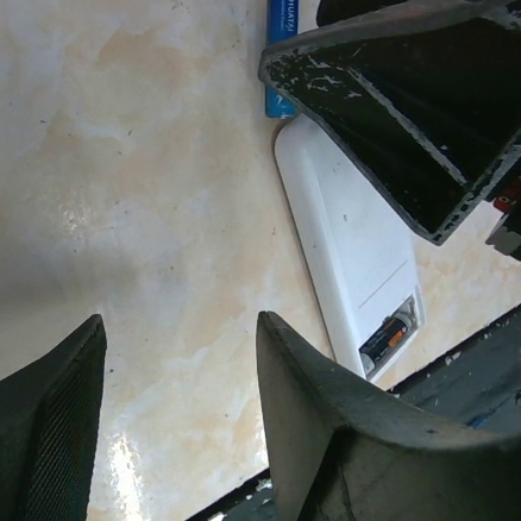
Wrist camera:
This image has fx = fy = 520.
- Can you tell me the distance from the gripper's fingers to the blue battery seen at <282, 1>? I need it in centimeters.
= 11.5
- How far do I need to slide sideways to line up with the dark battery seen at <384, 341>? I need it in centimeters.
= right 9.6
- How far must the jaws travel forward to reach the level of the dark battery seen at <384, 341>? I need it in centimeters.
= 4.7
